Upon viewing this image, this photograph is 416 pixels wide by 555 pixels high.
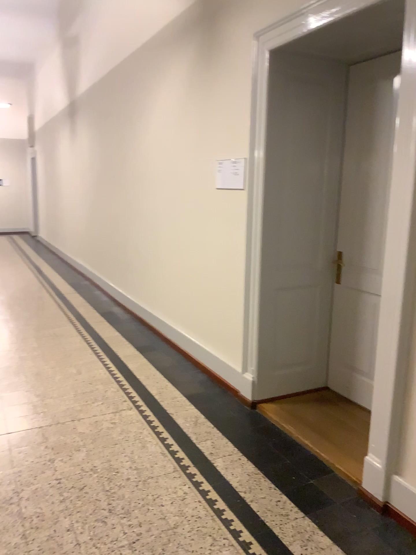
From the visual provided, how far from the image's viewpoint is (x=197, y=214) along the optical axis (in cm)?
385

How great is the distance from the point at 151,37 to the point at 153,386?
11.6 feet

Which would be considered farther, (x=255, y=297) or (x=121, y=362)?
(x=121, y=362)

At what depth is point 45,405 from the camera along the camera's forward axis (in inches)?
127

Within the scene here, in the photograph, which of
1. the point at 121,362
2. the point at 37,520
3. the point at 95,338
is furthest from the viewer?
the point at 95,338

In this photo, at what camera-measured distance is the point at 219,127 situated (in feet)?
11.3

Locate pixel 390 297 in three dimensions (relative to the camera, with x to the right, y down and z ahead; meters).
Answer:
(0.83, 0.12, 2.08)

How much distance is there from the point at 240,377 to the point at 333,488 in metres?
1.07

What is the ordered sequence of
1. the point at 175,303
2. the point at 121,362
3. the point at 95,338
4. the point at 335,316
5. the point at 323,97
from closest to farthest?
1. the point at 323,97
2. the point at 335,316
3. the point at 121,362
4. the point at 175,303
5. the point at 95,338

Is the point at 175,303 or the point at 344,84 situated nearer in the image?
the point at 344,84

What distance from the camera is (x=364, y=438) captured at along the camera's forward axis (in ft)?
9.20

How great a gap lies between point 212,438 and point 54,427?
1010 mm

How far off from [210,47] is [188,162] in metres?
0.92

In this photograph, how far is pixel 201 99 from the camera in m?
3.72

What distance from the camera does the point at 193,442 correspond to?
9.15ft

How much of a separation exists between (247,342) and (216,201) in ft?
3.63

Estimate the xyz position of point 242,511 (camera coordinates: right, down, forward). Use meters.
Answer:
(0.17, 1.14, 2.19)

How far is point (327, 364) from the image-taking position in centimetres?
344

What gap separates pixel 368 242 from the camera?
2.97 m

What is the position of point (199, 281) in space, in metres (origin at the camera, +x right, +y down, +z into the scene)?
(-0.07, 0.09, 3.86)

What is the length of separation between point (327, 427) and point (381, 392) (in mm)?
874

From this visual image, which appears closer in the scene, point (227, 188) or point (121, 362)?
point (227, 188)

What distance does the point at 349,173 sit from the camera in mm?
3146
